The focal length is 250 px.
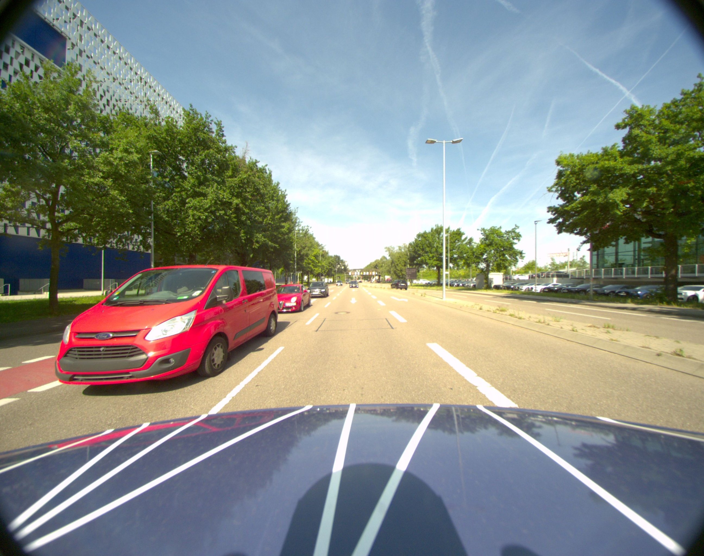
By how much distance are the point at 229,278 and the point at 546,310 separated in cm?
1486

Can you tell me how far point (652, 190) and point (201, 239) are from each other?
2907 cm

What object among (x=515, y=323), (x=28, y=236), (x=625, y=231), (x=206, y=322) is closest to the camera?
(x=206, y=322)

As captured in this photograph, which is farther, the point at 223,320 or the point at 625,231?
the point at 625,231

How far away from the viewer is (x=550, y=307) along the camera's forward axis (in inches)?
595

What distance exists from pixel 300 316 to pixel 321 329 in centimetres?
337

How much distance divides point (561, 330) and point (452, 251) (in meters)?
45.0

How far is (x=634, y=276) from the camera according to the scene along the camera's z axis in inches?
1237

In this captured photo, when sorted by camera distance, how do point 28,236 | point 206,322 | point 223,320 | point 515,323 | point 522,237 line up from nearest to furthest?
point 206,322 → point 223,320 → point 515,323 → point 28,236 → point 522,237

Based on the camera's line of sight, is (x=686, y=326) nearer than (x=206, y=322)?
No

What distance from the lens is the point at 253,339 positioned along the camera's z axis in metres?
5.74

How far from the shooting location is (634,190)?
45.4 ft

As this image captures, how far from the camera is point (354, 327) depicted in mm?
8732

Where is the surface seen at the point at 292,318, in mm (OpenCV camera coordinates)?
(-2808, 1725, 11400)

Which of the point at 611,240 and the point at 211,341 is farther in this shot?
the point at 611,240

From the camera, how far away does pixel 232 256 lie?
32128 mm

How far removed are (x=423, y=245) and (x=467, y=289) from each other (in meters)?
15.8

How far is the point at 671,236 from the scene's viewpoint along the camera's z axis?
567 inches

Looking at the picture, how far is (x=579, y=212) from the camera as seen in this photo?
16375 millimetres

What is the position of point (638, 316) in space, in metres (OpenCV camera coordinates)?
(13.48, 1.69, 11.68)

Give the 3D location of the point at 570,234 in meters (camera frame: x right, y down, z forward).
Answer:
(15.94, -3.36, 18.15)

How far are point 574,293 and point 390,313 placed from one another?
20811mm

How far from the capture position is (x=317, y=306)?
15.9m
